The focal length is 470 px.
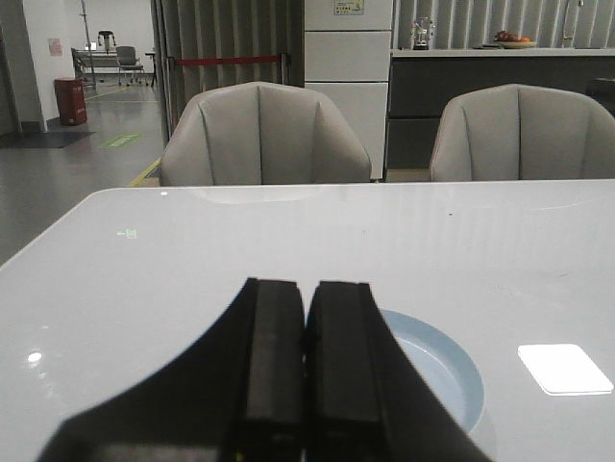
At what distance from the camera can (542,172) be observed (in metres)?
1.097

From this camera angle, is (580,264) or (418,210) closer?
(580,264)

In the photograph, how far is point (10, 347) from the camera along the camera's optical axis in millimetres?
436

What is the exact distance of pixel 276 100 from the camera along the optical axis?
1.174m

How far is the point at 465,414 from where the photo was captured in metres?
0.352

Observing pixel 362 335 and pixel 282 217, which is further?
pixel 282 217

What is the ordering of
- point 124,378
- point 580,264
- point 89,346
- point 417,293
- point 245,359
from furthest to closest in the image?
point 580,264, point 417,293, point 89,346, point 124,378, point 245,359

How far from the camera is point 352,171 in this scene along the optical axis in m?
1.107

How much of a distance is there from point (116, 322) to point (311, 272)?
0.221 metres

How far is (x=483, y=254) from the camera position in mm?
616

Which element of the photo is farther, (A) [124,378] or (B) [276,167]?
(B) [276,167]

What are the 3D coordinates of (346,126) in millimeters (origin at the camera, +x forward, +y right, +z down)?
(1142, 92, -201)

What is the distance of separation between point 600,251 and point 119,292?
0.602m

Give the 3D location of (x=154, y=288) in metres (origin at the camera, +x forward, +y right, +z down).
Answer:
(0.540, -0.176, 0.090)

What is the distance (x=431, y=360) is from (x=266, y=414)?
0.377 m

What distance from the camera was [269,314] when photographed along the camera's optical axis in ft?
0.326

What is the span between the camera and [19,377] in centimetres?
39.7

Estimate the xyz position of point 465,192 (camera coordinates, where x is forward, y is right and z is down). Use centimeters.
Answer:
(86.6, 28.8, -3.0)

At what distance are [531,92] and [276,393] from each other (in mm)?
1213

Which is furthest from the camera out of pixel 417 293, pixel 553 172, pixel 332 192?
pixel 553 172

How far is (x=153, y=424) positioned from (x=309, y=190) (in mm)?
825

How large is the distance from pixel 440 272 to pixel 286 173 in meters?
0.663

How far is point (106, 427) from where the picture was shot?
0.062 metres
